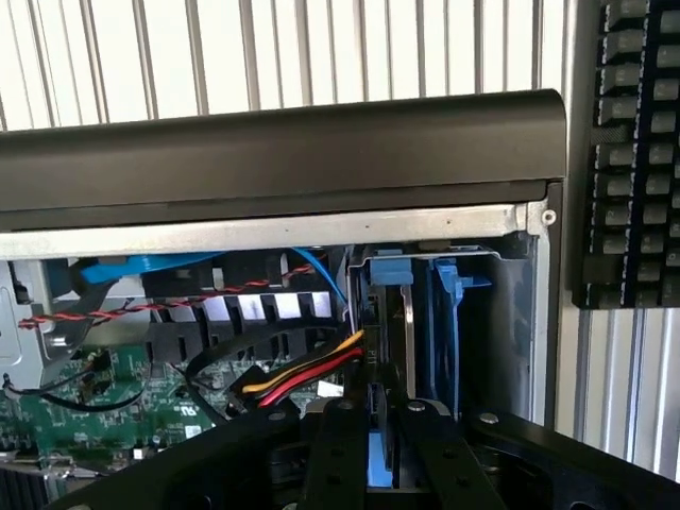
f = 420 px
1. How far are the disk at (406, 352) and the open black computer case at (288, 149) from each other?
I get 9.4 cm.
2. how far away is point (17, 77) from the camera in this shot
It's roughly 32.0 cm from the lens.
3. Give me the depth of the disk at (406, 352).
Its depth is about 17.5 cm.
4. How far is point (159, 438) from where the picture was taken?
Roughly 34.3 cm from the viewpoint.
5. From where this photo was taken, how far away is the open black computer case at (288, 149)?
Close to 14.3 cm.
